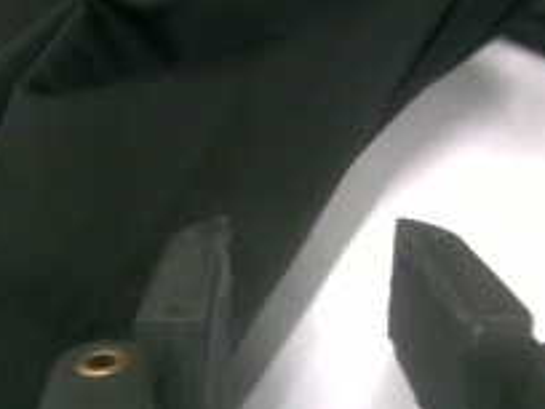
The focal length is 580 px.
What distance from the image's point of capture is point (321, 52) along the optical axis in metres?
0.167

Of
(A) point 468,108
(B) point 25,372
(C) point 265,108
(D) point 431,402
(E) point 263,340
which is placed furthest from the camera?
(A) point 468,108

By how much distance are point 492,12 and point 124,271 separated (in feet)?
0.393

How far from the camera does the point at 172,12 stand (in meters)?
0.167

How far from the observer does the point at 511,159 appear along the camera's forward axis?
0.178 m

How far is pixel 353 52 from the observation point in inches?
6.53

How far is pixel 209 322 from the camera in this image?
7.7 centimetres

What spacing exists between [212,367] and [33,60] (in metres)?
0.127

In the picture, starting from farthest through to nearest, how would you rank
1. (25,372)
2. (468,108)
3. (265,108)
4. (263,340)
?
(468,108) > (265,108) > (263,340) > (25,372)

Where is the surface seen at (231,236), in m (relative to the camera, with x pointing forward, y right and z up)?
(0.137, -0.010, -0.008)

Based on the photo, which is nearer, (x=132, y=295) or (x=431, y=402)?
(x=431, y=402)

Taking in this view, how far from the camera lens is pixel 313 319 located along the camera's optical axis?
5.52 inches

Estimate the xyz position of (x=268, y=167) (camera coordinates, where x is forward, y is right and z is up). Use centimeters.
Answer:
(15.1, -0.1, 1.0)

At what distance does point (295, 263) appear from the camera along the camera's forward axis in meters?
0.145

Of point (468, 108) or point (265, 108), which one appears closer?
point (265, 108)

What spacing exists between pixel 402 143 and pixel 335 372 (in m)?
0.076

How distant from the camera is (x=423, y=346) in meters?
0.086

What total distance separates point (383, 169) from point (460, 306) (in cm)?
9.7

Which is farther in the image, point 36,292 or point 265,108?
point 265,108

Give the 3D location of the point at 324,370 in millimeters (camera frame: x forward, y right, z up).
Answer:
(133, 12, -39)

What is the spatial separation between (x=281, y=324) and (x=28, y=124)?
0.078 metres

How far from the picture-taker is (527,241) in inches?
6.36
